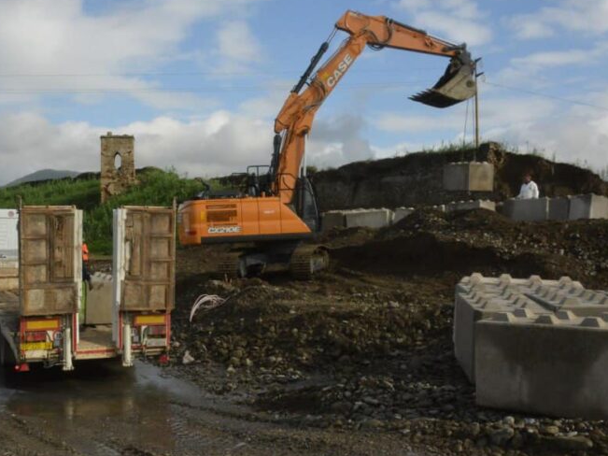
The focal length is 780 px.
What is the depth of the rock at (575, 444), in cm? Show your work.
Edge pixels: (553, 440), (593, 445)
True size ≈ 30.0 cm
Apparent size = √((593 - 553)² + (445 - 440)²) = 40 px
Depth = focal length · true size / apparent size = 780 · 30.0 / 40 = 585.0 cm
